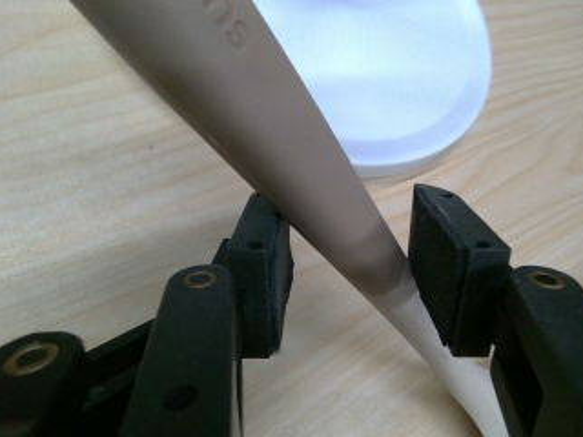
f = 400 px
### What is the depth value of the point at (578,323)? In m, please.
0.058 m

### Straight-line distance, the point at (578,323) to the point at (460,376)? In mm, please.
73 mm

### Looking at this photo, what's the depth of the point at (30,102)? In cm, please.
14.1 cm

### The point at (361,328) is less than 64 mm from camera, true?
no

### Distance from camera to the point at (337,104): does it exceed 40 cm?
no

